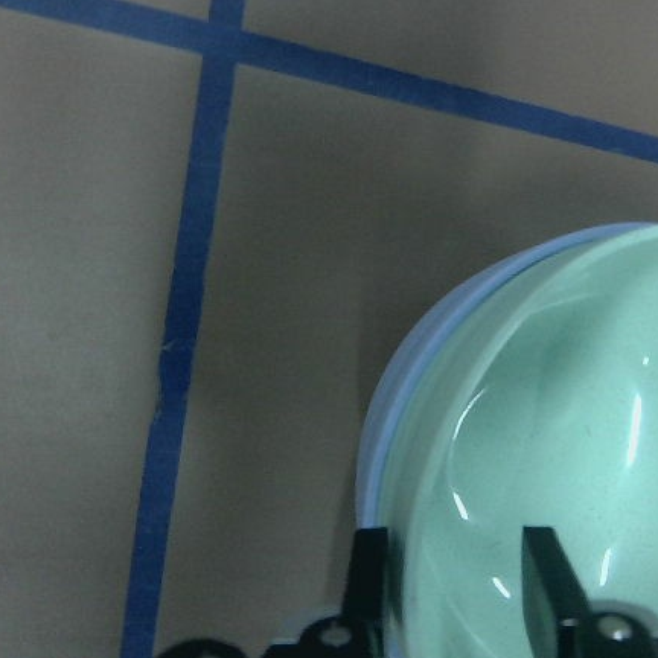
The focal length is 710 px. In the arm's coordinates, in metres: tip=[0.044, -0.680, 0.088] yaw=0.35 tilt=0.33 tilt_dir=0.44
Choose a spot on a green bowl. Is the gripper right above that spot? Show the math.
Green bowl: pixel (643, 399)
Where the gripper would land: (356, 466)
Offset right in the image ≈ 0.098 m
Offset up in the image ≈ 0.020 m
Image right, in the arm's axes = (cos(yaw), sin(yaw)) = (cos(0.35), sin(0.35)) = (0.939, 0.343)
Image up, in the arm's axes = (-sin(yaw), cos(yaw)) = (-0.343, 0.939)
Move = offset right × image right + offset up × image up = 0.098 × (0.939, 0.343) + 0.020 × (-0.343, 0.939) = (0.085, 0.052) m
Target = tip + move = (0.044, -0.680) + (0.085, 0.052) = (0.129, -0.628) m
Distance to move = √(0.085² + 0.052²) = 0.100 m
Lined up (within 0.02 m)? 0.100 ≥ 0.02, so no
